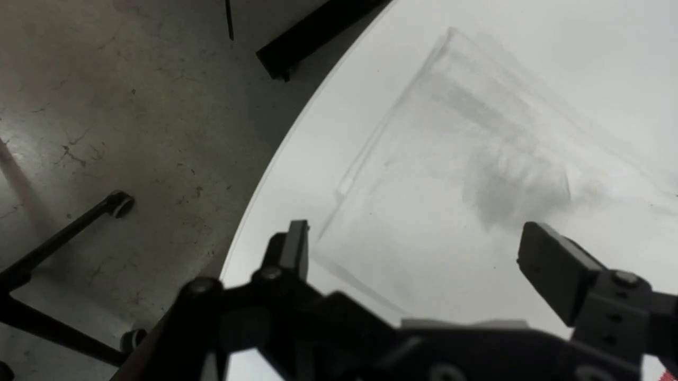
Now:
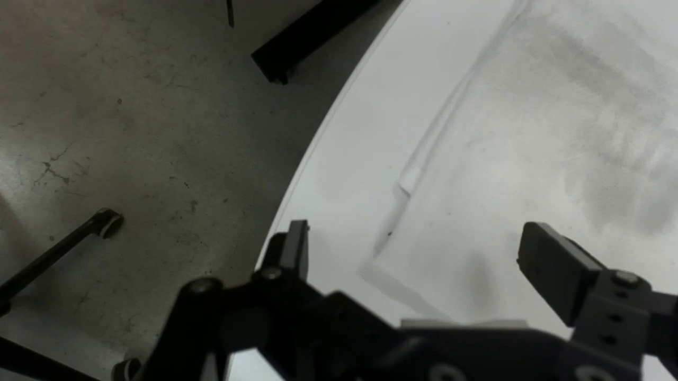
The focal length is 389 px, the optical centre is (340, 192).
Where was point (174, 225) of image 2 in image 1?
[180, 208]
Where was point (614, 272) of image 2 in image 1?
on the gripper
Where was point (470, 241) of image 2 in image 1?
[389, 234]
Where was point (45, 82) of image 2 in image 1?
[65, 71]
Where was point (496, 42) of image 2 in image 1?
[409, 89]
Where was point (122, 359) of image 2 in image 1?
[130, 329]
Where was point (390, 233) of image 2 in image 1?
[327, 225]
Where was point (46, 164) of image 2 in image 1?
[65, 147]
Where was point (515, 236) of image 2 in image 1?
[422, 232]
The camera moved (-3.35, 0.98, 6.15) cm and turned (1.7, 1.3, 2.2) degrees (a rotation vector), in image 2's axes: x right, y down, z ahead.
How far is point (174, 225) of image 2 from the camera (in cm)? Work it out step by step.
In image 1: (180, 208)
Lens distortion: small
Corrected for the turn = (180, 208) rotated by (-1.7, -1.3, -2.2) degrees = (170, 226)
Disparity in x = 170 - 174 = -4 px, too small to triangulate
Depth ≈ 97.7 cm
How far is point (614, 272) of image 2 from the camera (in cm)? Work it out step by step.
In image 1: it moves with the camera, so can't triangulate
Depth ≈ 11.9 cm
